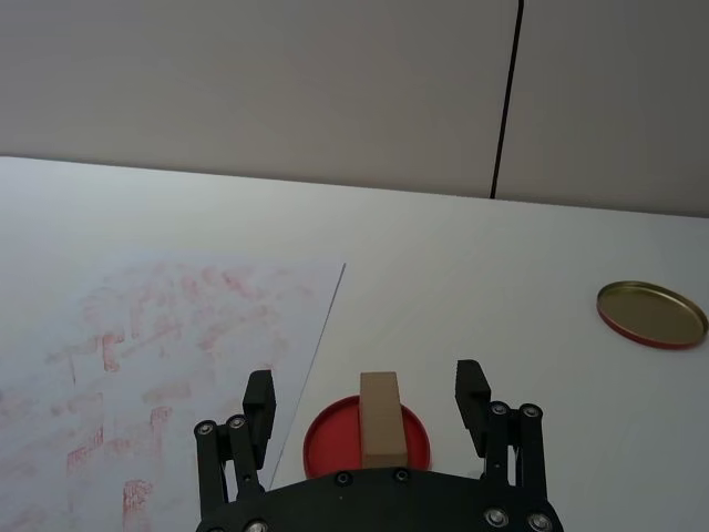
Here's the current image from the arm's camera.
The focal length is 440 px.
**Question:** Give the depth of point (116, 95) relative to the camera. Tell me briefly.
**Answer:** The camera is 50.2 centimetres from point (116, 95).

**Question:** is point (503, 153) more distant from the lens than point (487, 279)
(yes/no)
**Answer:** Yes.

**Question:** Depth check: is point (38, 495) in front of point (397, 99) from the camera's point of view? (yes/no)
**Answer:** Yes.

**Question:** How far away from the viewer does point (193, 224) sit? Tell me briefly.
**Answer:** The depth is 42.5 centimetres.

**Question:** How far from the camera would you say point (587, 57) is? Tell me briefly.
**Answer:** I'd say 35.3 centimetres.

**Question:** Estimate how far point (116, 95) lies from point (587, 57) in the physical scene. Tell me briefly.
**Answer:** Close to 48.9 centimetres.

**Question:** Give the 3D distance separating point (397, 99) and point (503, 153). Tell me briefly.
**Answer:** I get 11.4 centimetres.

